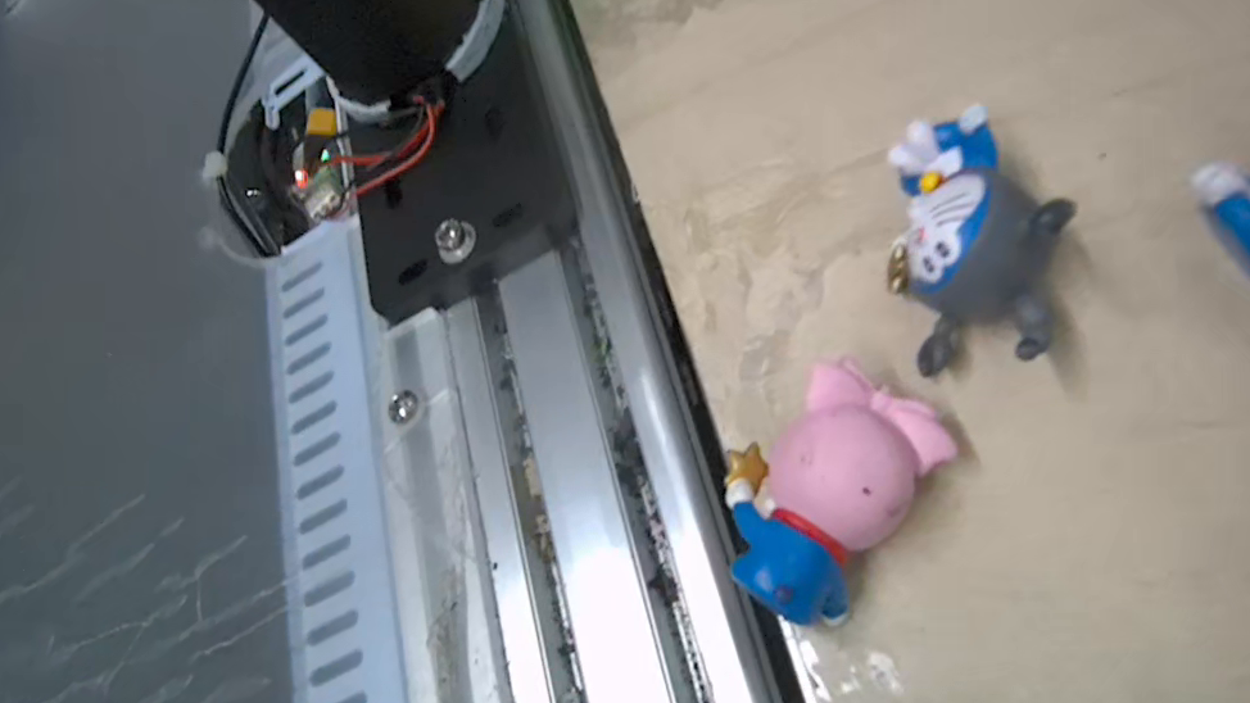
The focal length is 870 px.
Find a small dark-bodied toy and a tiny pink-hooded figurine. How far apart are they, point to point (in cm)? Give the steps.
Small dark-bodied toy: pixel (968, 261), depth ≈ 17.2 cm
Tiny pink-hooded figurine: pixel (848, 463), depth ≈ 17.7 cm
Difference across the image ≈ 4.4 cm
Depth difference = 17.7 − 17.2 = 0.5 cm
Straight-line distance = √(difference across the image² + depth difference²) = √(4.4² + 0.5²) = 4.4 cm
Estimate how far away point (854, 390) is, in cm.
19.3
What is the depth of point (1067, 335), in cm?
18.5
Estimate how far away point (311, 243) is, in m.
0.306
